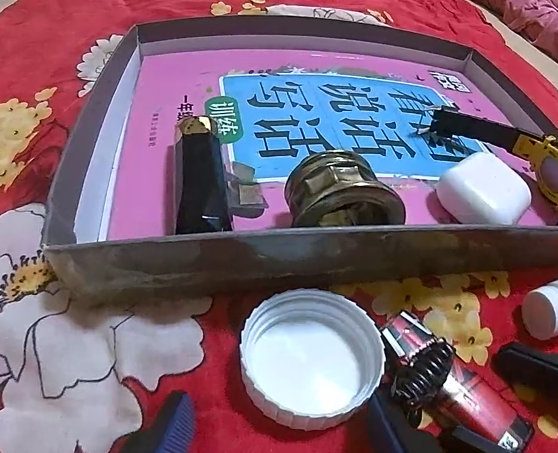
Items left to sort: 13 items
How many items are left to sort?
There are 13 items left to sort.
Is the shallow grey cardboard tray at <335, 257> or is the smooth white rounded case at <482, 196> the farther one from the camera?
the smooth white rounded case
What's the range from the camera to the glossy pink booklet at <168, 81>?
approx. 23.3 centimeters
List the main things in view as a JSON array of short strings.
["grey tray", "pink and blue sheet with Chinese writing", "dark upright object", "brass-coloured ring fitting", "white rounded case", "black strap with a yellow part", "white ridged lid", "red and black battery-like object", "black coil", "red floral cloth"]
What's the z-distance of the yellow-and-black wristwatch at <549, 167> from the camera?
approx. 18.5 centimeters
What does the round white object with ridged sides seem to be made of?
White plastic
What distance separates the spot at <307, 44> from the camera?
approx. 28.2 centimeters
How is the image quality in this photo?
Well lit but a little soft
